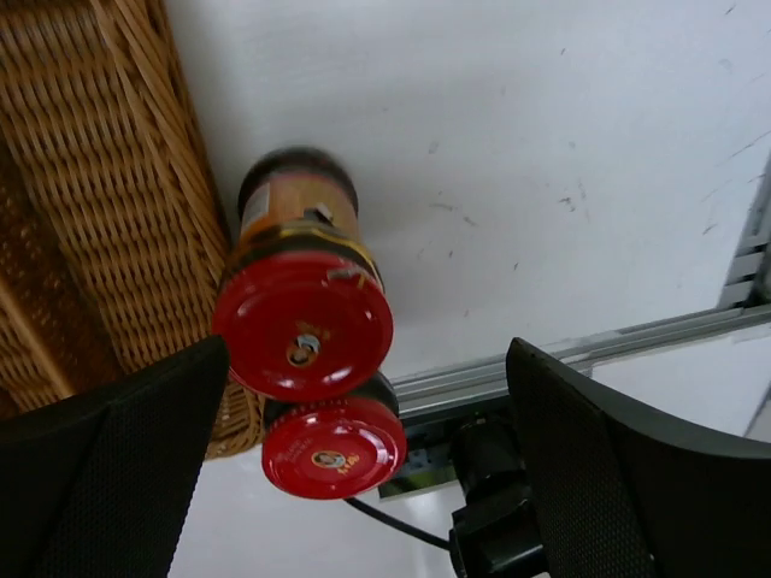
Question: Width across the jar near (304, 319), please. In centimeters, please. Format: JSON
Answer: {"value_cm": 5.6}

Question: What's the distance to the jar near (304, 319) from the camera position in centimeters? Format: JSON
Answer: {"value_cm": 16.4}

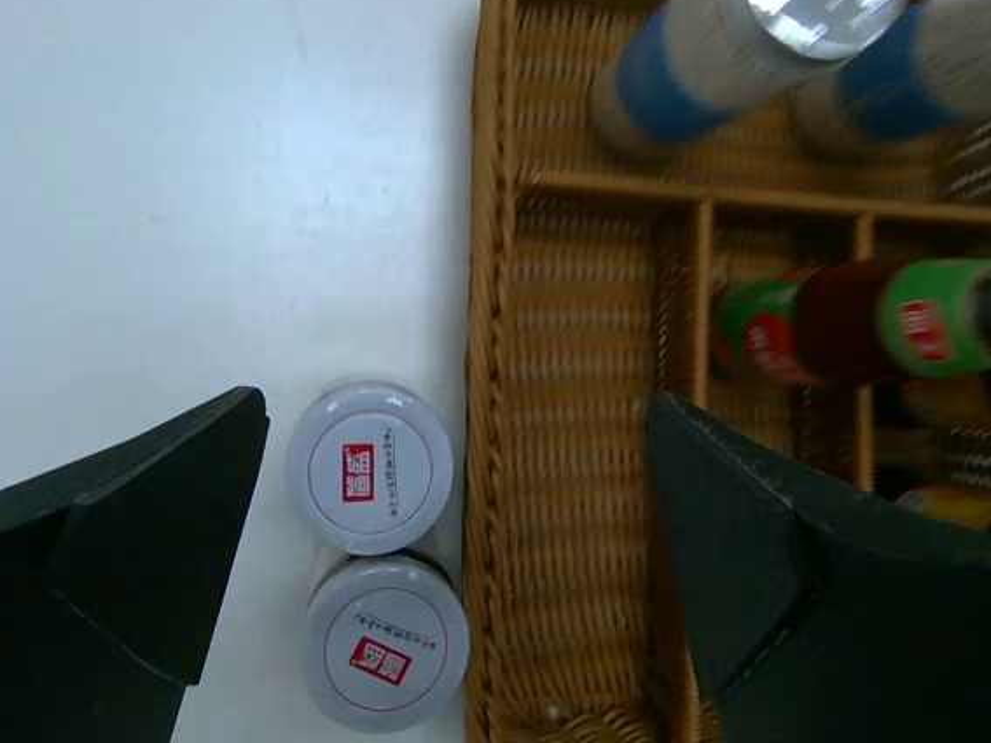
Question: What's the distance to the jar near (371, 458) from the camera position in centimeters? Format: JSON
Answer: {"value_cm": 24.6}

